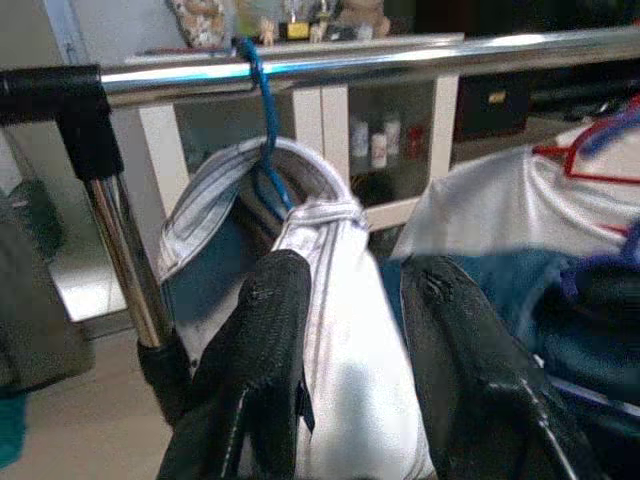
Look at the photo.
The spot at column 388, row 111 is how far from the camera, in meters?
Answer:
Around 1.022 meters.
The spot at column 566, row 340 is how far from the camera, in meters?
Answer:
Around 0.242 meters.
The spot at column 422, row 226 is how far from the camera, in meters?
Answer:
Around 0.471 meters.
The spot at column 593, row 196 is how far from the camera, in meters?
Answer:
Around 0.396 meters.
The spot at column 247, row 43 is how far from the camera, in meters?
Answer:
Around 0.216 meters.
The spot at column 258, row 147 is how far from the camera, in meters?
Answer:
Around 0.258 meters.
